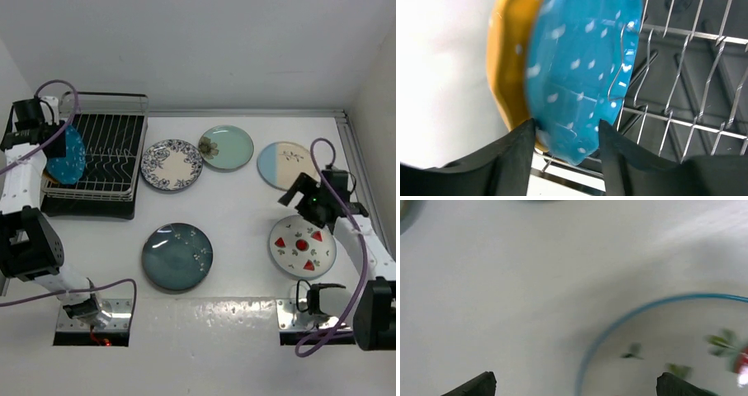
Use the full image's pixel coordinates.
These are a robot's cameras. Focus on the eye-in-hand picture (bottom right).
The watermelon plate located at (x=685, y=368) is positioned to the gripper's right.
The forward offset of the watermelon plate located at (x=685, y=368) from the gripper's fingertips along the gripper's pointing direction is 3.9 centimeters.
